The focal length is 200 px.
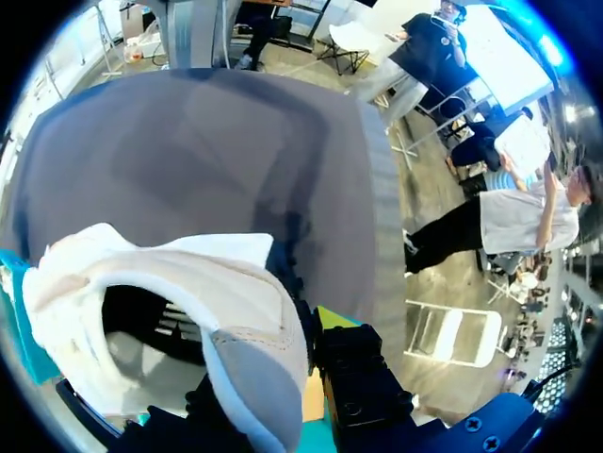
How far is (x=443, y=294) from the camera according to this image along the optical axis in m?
1.641

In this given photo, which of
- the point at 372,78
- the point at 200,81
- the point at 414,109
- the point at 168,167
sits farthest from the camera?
the point at 414,109

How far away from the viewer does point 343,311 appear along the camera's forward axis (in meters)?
0.395

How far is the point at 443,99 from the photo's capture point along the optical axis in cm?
180.7

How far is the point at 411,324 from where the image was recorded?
142.2 cm

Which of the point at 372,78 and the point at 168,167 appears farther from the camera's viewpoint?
the point at 372,78

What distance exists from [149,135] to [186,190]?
0.190m

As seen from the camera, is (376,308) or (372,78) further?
(372,78)

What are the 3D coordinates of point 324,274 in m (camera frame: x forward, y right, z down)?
(0.398, 0.050, 0.088)

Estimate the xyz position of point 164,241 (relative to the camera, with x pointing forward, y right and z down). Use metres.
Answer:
(0.308, -0.251, 0.019)

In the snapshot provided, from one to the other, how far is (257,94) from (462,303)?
2.842 meters

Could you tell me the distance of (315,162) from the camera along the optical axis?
444 mm

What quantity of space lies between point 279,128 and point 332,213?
239 mm

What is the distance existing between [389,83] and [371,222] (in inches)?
54.82

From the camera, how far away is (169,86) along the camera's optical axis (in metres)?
0.355

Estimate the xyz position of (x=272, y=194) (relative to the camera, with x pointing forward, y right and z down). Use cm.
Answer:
(39.5, -5.5, -7.3)

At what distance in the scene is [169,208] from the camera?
32.2 centimetres

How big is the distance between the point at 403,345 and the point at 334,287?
300 mm

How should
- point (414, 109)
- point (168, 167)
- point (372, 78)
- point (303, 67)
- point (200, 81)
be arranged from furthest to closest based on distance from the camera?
point (414, 109)
point (303, 67)
point (372, 78)
point (200, 81)
point (168, 167)

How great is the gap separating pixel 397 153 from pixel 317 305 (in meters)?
1.920

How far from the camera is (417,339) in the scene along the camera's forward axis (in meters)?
1.417

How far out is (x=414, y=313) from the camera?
57.13 inches

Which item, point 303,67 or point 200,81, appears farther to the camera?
point 303,67
